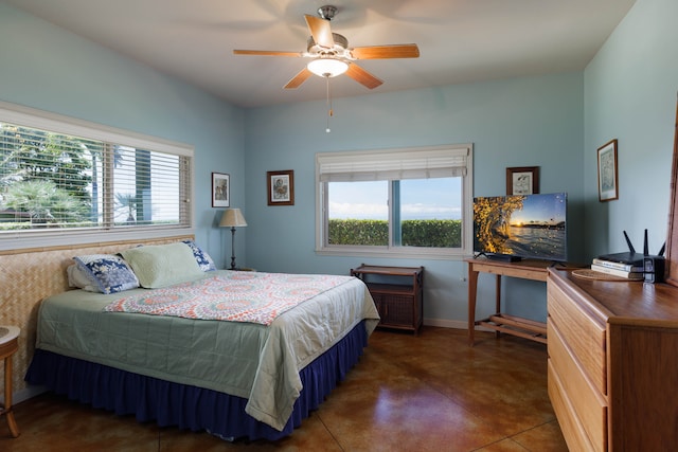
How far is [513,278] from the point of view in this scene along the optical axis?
12.7 ft

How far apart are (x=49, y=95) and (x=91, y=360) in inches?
75.4

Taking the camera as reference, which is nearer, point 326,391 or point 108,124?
point 326,391

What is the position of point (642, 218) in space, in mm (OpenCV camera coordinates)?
(1906, -47, 2326)

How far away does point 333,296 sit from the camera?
2.69m

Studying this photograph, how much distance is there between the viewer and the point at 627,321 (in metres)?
1.13

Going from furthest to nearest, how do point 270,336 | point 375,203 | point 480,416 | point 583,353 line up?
point 375,203 → point 480,416 → point 270,336 → point 583,353

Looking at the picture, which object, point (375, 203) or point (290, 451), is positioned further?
point (375, 203)

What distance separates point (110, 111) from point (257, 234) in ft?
7.39

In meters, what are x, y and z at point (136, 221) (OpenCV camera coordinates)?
(-1.88, -0.04, 3.43)

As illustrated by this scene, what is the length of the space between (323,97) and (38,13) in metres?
2.70

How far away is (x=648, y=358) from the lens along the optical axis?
3.69 feet

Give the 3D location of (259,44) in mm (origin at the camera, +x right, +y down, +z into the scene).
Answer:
(-657, -1487, 3041)

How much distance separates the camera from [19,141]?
255 cm

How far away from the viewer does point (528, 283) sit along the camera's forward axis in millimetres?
3785

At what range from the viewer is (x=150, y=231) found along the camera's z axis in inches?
139

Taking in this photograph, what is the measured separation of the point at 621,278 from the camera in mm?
1766

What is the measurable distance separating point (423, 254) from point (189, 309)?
2.69 meters

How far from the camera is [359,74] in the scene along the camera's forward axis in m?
2.85

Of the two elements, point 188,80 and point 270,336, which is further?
point 188,80

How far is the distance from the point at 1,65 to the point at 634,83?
416cm

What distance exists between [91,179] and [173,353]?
180cm

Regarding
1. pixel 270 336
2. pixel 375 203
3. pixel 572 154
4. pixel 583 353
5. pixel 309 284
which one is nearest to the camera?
pixel 583 353
